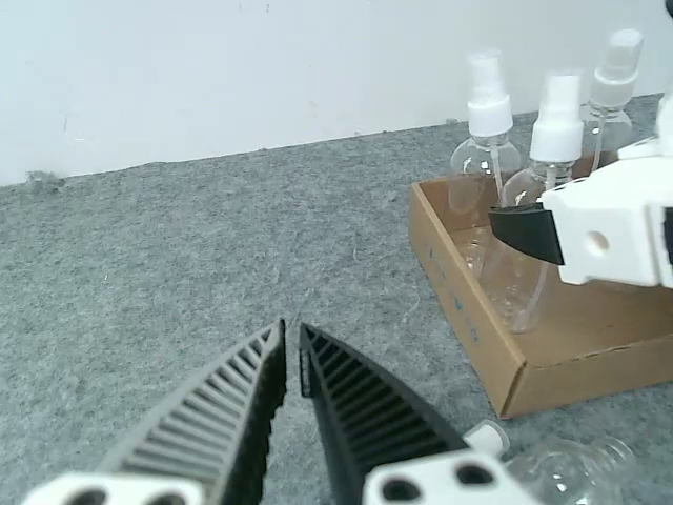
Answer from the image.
Q1. Estimate the camera's range to the spot at (459, 412). Answer in a sentence.
A1. The spot at (459, 412) has a depth from the camera of 0.249 metres.

Q2. closest to cam between the spot at (503, 447) and the spot at (146, 216)? Answer in a sentence.
A2. Of the spot at (503, 447) and the spot at (146, 216), the one in front from the camera's view is the spot at (503, 447).

Q3. Not the pixel distance, the real one: how far is the spot at (146, 216) from the spot at (459, 412)? Answer in a sentence.
A3. Measured in 3D, the distance from the spot at (146, 216) to the spot at (459, 412) is 0.269 metres.

Q4. Tell me how far it is between the spot at (503, 447) and the spot at (147, 239). Answer in a sentence.
A4. distance from the spot at (503, 447) to the spot at (147, 239) is roughly 0.271 metres

Q5. How much distance separates the camera from the spot at (405, 267)? Answer in a sentence.
A5. The photo places the spot at (405, 267) at a depth of 0.317 metres.

Q6. What's the distance from my viewpoint to the spot at (97, 157)? Answer in a sentence.
A6. From the lens, the spot at (97, 157) is about 0.442 metres away.

